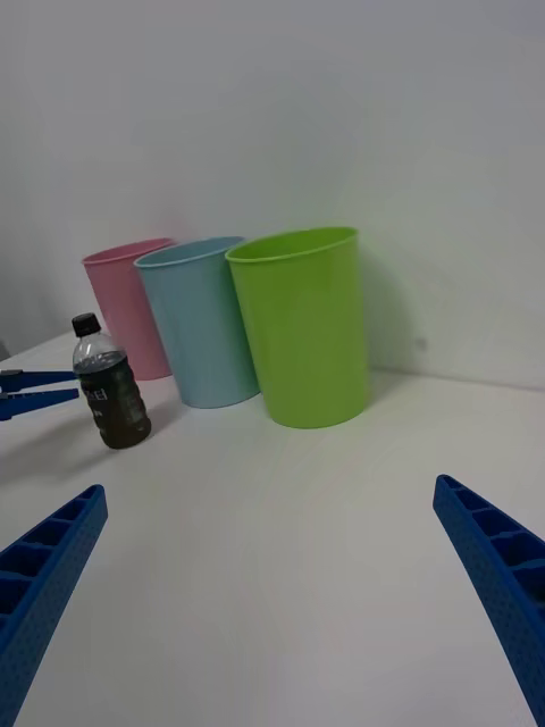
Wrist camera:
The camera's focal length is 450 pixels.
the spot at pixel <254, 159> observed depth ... 60 cm
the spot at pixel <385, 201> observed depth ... 52 cm
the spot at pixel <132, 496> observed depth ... 48 cm
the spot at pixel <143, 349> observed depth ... 73 cm
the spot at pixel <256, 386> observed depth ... 64 cm
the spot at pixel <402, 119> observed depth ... 48 cm
